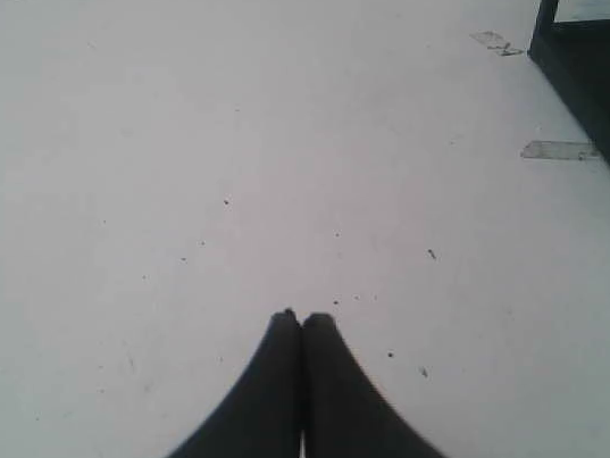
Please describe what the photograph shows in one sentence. The photograph shows a pale, mostly bare surface scattered with small dark marks, with dark gripper fingers at the bottom edge and part of a dark object at the upper right.
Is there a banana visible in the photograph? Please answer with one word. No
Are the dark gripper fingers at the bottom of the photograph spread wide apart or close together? Close together
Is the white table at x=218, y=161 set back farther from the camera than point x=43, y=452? Yes
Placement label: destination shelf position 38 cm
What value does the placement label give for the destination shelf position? The label gives a destination shelf position of 38 cm.
